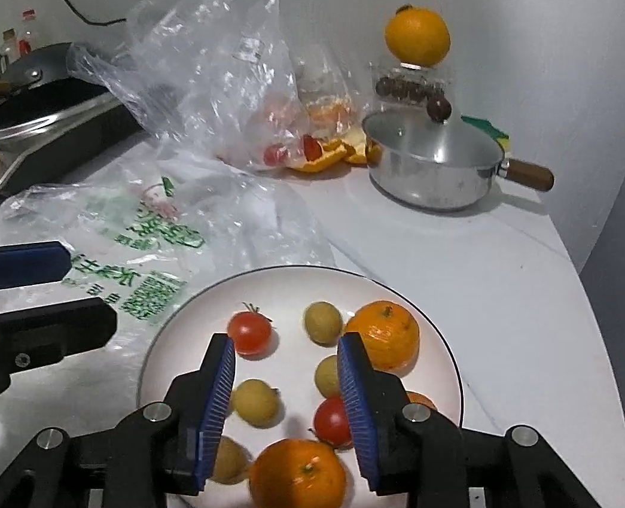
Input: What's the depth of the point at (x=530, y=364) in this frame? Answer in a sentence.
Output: I'd say 23.0 centimeters.
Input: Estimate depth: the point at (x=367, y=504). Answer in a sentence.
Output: The depth is 14.8 centimeters.
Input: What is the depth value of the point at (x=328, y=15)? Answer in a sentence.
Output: Its depth is about 54.0 centimeters.
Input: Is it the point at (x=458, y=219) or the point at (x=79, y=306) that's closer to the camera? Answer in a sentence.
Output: The point at (x=79, y=306) is the nearer one.
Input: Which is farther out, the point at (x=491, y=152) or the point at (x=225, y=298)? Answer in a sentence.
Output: The point at (x=491, y=152) is the farther one.
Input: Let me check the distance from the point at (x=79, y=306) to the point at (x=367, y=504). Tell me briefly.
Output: Roughly 15.4 centimeters.
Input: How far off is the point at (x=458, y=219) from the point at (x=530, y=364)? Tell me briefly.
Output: Approximately 18.3 centimeters.
